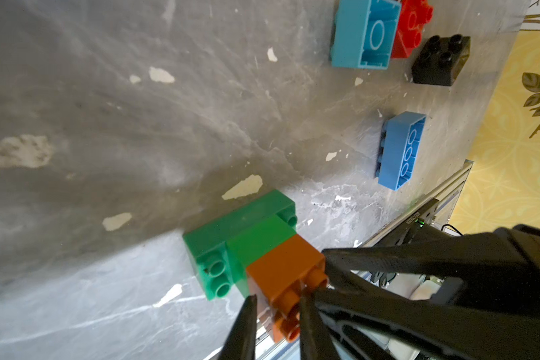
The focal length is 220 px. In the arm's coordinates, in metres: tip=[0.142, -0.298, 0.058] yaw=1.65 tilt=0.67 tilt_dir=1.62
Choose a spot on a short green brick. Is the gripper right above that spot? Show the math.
Short green brick: pixel (257, 245)
Spot straight below the gripper: (274, 309)
Error right in the image ≈ 0.006 m (as if seen from straight overhead; perspective puts the point's pixel left of the landing spot)
Error up in the image ≈ 0.015 m
Image right, in the arm's axes = (cos(yaw), sin(yaw)) = (cos(1.65), sin(1.65)) = (-0.079, 0.997)
Image up, in the arm's axes = (-sin(yaw), cos(yaw)) = (-0.997, -0.079)
Move = error right * image right + error up * image up = 0.006 * (-0.079, 0.997) + 0.015 * (-0.997, -0.079) = (-0.015, 0.005) m
Goal = tip + move = (0.142, -0.298) + (-0.015, 0.005) = (0.127, -0.293) m
Distance to move = sqrt((-0.015)^2 + 0.005^2) = 0.016 m
Lined up (within 0.02 m)? 0.016 < 0.02, so yes
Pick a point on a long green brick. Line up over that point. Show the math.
Long green brick: pixel (215, 238)
Spot straight below the gripper: (274, 309)
Error right in the image ≈ -0.007 m
Error up in the image ≈ 0.014 m
Image right, in the arm's axes = (cos(yaw), sin(yaw)) = (cos(1.65), sin(1.65)) = (-0.079, 0.997)
Image up, in the arm's axes = (-sin(yaw), cos(yaw)) = (-0.997, -0.079)
Move = error right * image right + error up * image up = -0.007 * (-0.079, 0.997) + 0.014 * (-0.997, -0.079) = (-0.013, -0.008) m
Goal = tip + move = (0.142, -0.298) + (-0.013, -0.008) = (0.129, -0.306) m
Distance to move = sqrt((-0.013)^2 + (-0.008)^2) = 0.015 m
Lined up to begin with (within 0.02 m)? 0.015 < 0.02, so yes
